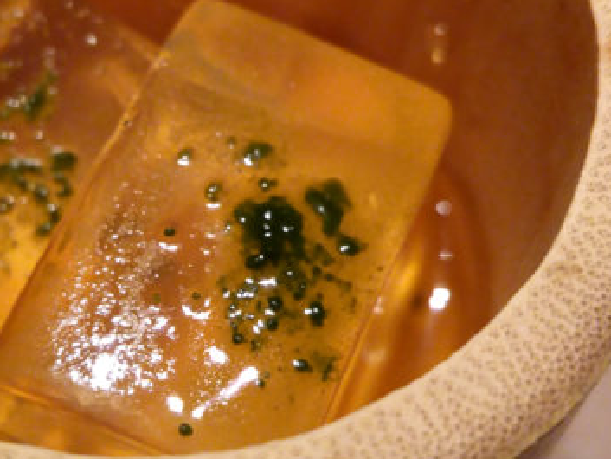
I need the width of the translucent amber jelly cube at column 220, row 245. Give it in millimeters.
21 millimeters

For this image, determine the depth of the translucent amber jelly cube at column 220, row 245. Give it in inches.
4.9 inches

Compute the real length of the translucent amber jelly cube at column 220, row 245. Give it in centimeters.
3.2 centimeters

